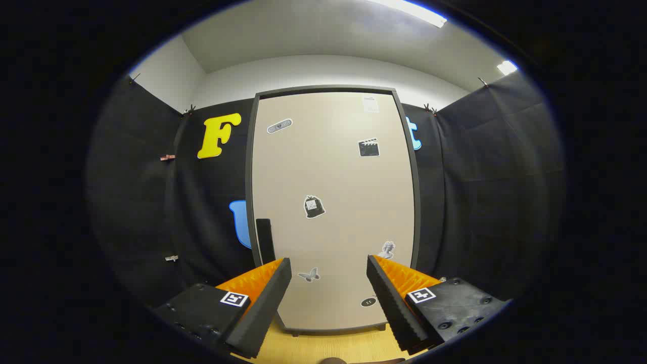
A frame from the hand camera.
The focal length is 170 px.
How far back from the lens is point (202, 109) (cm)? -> 70.4 cm, roughly.
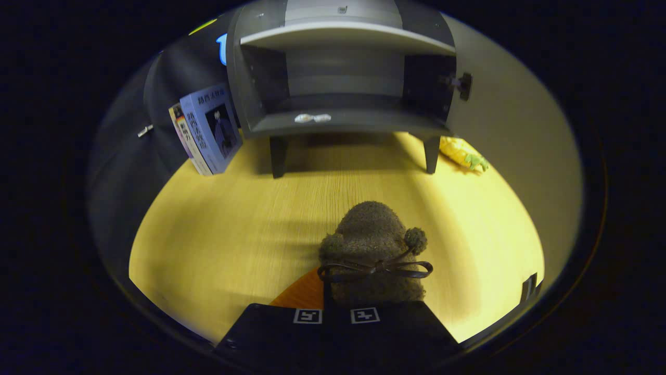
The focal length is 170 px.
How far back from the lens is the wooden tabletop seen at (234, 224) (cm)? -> 24.7 cm, roughly.
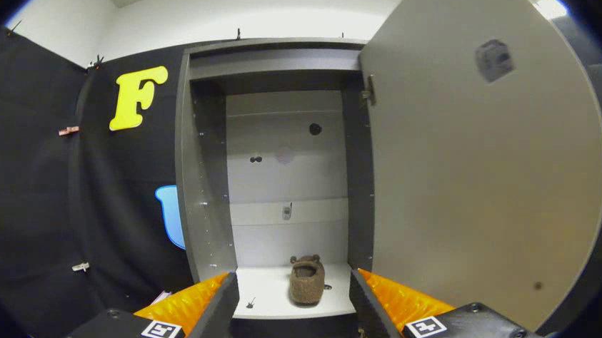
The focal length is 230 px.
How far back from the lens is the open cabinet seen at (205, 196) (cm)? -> 44.5 cm, roughly.
